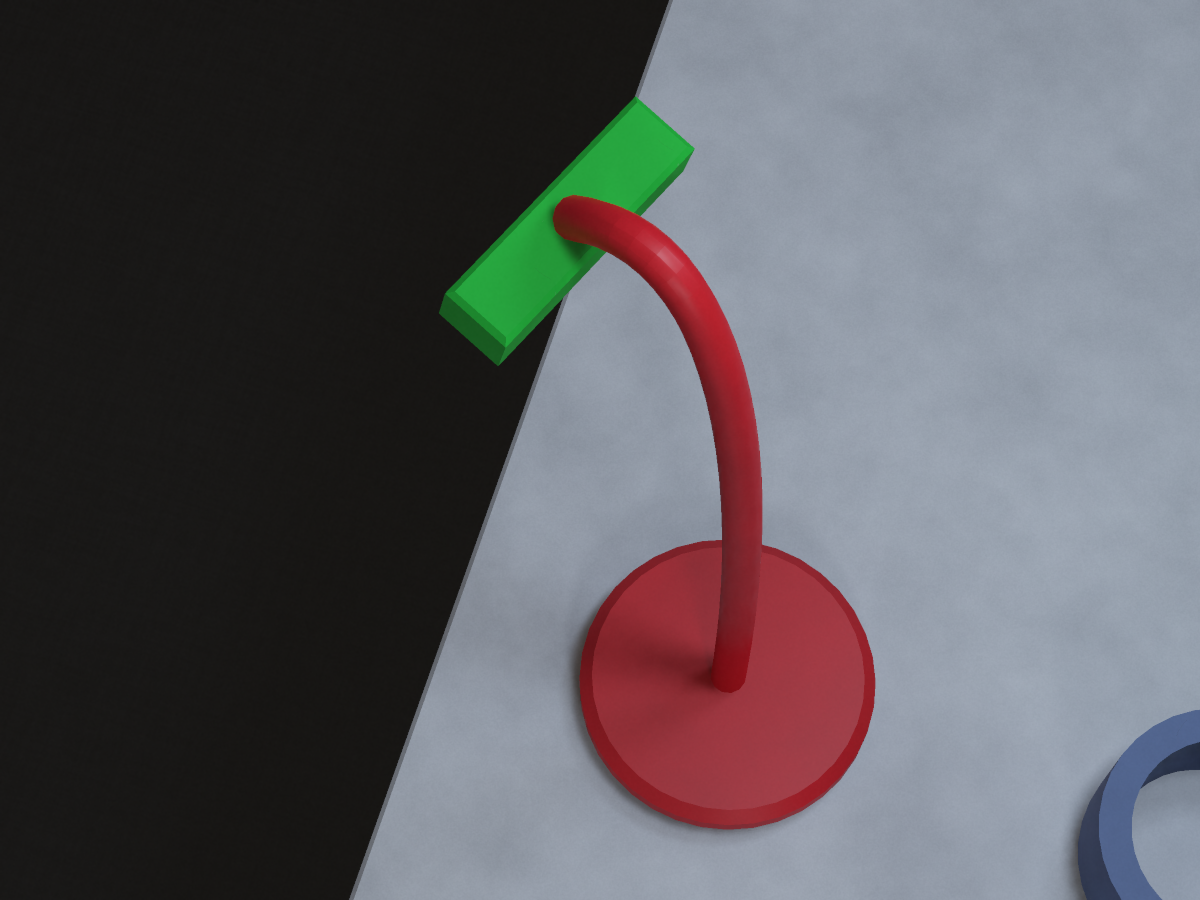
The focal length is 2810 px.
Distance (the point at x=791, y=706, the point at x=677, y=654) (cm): 5
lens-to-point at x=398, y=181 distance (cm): 220
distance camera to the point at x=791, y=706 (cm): 114
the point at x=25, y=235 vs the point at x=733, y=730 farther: point at x=25, y=235
